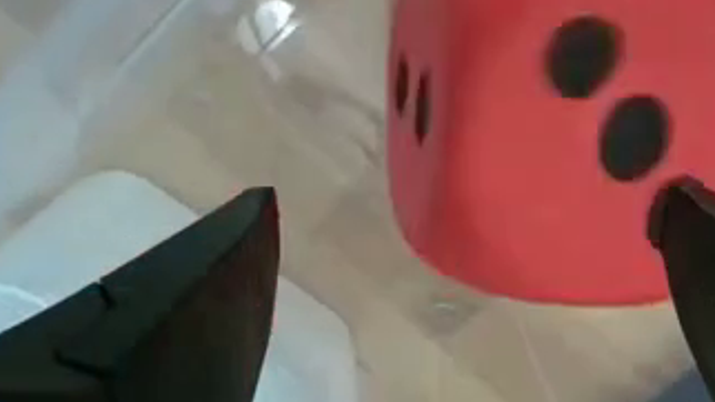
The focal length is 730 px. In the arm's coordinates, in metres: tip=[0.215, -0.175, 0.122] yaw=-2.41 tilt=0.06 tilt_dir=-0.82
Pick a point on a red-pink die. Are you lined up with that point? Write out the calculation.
Red-pink die: pixel (585, 118)
Spot straight below the gripper: (468, 129)
Error right in the picture ≈ 0.025 m
Error up in the picture ≈ 0.002 m
Picture right, in the arm's axes = (cos(yaw), sin(yaw)) = (cos(-2.41), sin(-2.41)) = (-0.744, -0.668)
Picture up, in the arm's axes = (-sin(yaw), cos(yaw)) = (0.668, -0.744)
Move = error right × picture right + error up × picture up = 0.025 × (-0.744, -0.668) + 0.002 × (0.668, -0.744) = (-0.017, -0.018) m
Target = tip + move = (0.215, -0.175) + (-0.017, -0.018) = (0.198, -0.193) m
Distance to move = √((-0.017)² + (-0.018)²) = 0.025 m
Lined up (within 0.02 m)? 0.025 ≥ 0.02, so no
